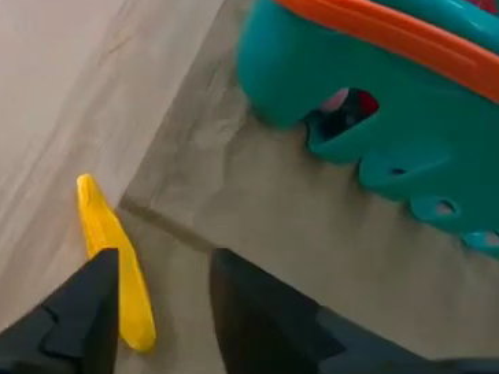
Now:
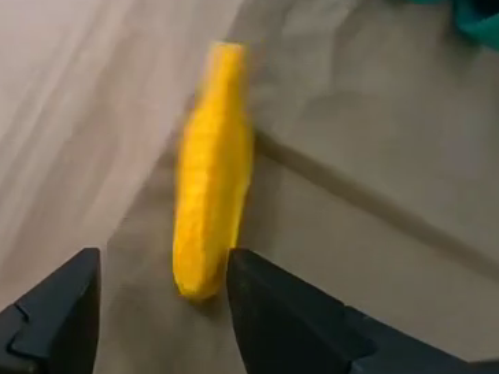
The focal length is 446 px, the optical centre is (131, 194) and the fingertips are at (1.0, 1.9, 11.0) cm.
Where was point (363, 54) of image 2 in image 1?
[246, 163]
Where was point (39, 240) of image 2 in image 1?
[5, 300]
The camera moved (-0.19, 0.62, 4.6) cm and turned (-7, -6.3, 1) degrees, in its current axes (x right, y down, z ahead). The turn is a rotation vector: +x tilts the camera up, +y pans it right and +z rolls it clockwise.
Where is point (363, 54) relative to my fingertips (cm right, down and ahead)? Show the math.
In image 1: (246, 163)
Lens distortion: small
Without the rotation = (246, 163) rotated by (7, 6.3, -1) degrees = (301, 103)
Parallax in x = 301 − 363 = -62 px
Pixels from centre = 301 − 131 = 170 px
Depth = (focal length × move right − pixels from centre × move ahead) / parallax = (446 × (-0.19) − 170 × 4.6) / (-62) = (-84.74 − 782) / (-62) = -866.74 / (-62) = 14.0 cm
Right of the camera ≈ 7.4 cm
Down from the camera ≈ -4.5 cm
From the fingertips = (right, down, depth) − fingertips = (7.4, -4.5, 14.0) − (1.0, 1.9, 11.0) = (6.4, -6.4, 3.0) cm
Would closing now pinch that exact spot? no
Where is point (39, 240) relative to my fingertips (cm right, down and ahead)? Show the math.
In image 1: (5, 300)
Lens distortion: small
Without the rotation = (5, 300) rotated by (7, 6.3, -1) degrees = (60, 244)
Parallax in x = 60 − 39 = 21 px
Pixels from centre = 60 − 131 = -71 px
Depth = (focal length × move right − pixels from centre × move ahead) / parallax = (446 × (-0.19) − (-71) × 4.6) / 21 = (-84.74 − (-326.6)) / 21 = 241.86 / 21 = 11.5 cm
Right of the camera = (x − centre x) × depth / focal length = (39 − 131) × 11.5 / 446 = -2.4 cm
Down from the camera = (y − centre y) × depth / focal length = (240 − 194) × 11.5 / 446 = 1.2 cm
From the fingertips = (right, down, depth) − fingertips = (-2.4, 1.2, 11.5) − (1.0, 1.9, 11.0) = (-3.4, -0.7, 0.5) cm
Would closing now pinch that exact spot? maybe
